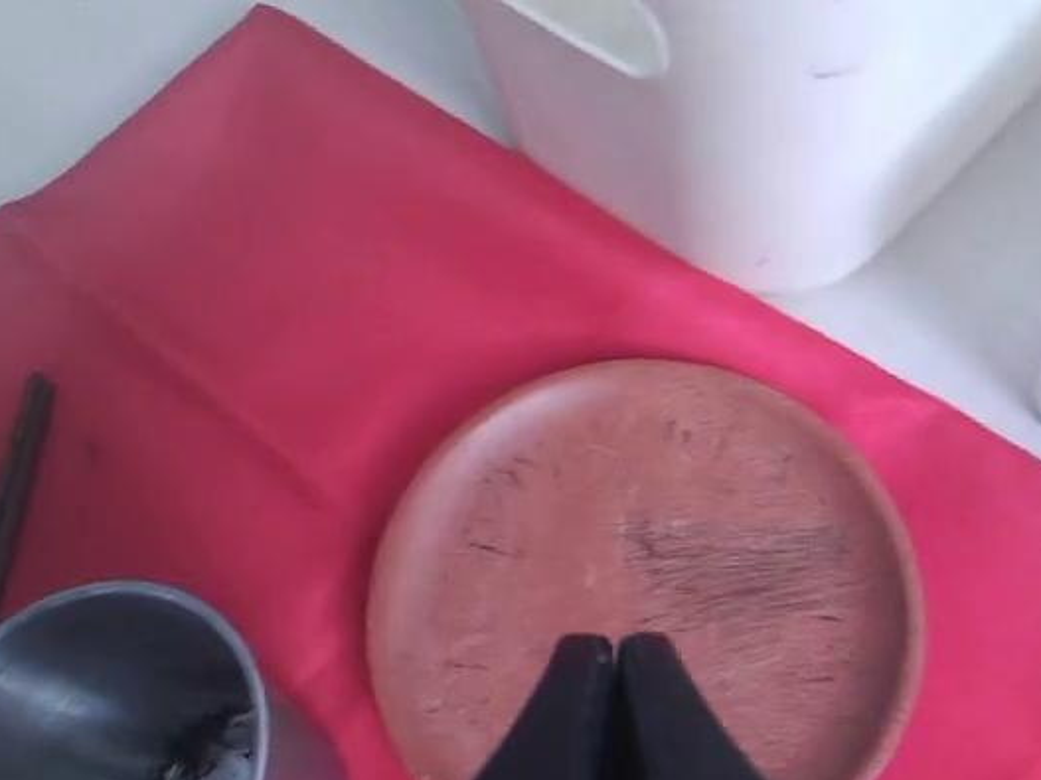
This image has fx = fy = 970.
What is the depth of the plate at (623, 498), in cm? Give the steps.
Physical size ≈ 15.1 cm
Opposite edges: (375, 570), (919, 606)
Size in pixels = sqrt((919 - 375)^2 + (606 - 570)^2) = 545 px
Depth = focal length * physical size / size in pixels = 970 * 15.1 / 545 = 26.9 cm
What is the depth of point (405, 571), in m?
0.280
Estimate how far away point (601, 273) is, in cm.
33.1
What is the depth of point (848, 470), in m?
0.281
